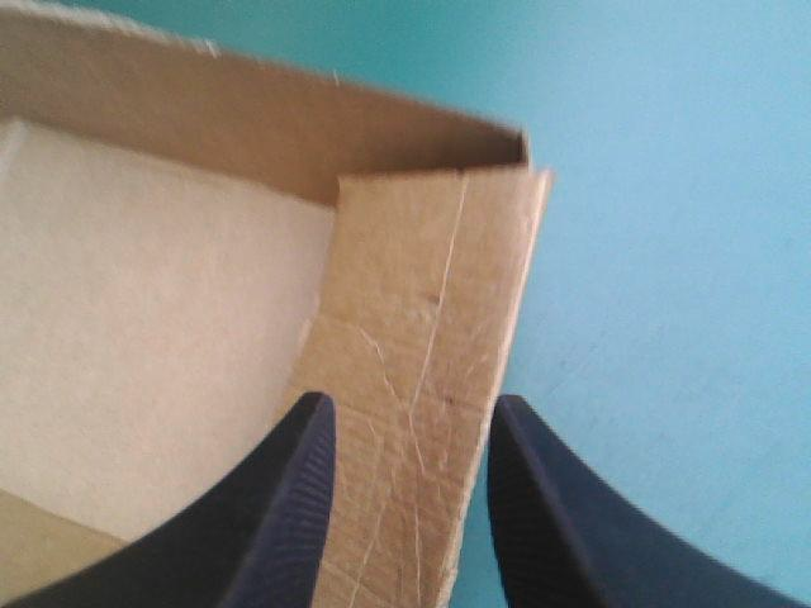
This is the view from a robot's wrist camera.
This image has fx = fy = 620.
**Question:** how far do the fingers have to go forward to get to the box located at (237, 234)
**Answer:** Around 0.186 m forward.

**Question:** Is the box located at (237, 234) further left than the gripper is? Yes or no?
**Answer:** yes

